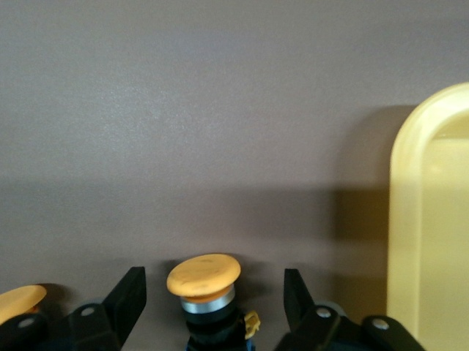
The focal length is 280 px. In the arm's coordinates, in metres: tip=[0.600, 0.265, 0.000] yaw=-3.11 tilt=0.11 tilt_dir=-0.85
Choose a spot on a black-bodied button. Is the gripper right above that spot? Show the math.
Black-bodied button: pixel (207, 293)
Spot straight below the gripper: (217, 279)
Error right in the image ≈ -0.002 m
Error up in the image ≈ 0.002 m
Image right, in the arm's axes = (cos(yaw), sin(yaw)) = (cos(-3.11), sin(-3.11)) = (-1.000, -0.032)
Image up, in the arm's axes = (-sin(yaw), cos(yaw)) = (0.032, -1.000)
Move = error right · image right + error up · image up = -0.002 · (-1.000, -0.032) + 0.002 · (0.032, -1.000) = (0.002, -0.002) m
Goal = tip + move = (0.600, 0.265) + (0.002, -0.002) = (0.602, 0.263) m
Distance to move = √(0.002² + (-0.002)²) = 0.003 m
Lined up (within 0.02 m)? 0.003 < 0.02, so yes
